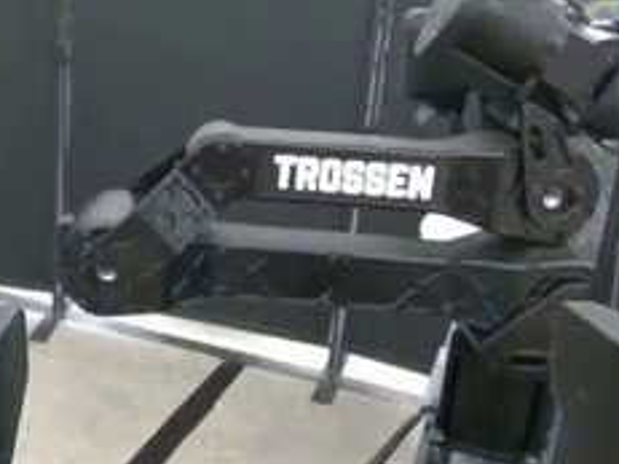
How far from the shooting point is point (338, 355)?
214.6 centimetres

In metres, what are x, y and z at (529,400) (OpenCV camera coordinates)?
(0.065, 0.050, 0.272)

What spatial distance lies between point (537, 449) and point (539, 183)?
0.271 feet

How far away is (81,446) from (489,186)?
5.248 feet

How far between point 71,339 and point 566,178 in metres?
1.996

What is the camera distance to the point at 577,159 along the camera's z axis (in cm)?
28.2

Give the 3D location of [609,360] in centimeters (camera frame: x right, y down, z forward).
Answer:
(3.2, 1.4, 9.8)

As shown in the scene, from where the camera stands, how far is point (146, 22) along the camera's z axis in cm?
192.4

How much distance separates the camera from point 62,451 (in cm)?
172.2

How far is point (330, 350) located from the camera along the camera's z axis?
214.7 cm

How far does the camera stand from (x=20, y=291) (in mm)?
2207

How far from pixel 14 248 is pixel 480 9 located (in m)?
2.057

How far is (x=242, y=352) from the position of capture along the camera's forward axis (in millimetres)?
2187

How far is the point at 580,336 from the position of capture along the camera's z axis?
0.106 m

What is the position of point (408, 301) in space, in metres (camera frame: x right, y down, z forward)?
(0.034, 0.024, 0.313)

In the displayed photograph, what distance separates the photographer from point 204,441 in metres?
1.824

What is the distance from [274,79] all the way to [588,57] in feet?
5.381
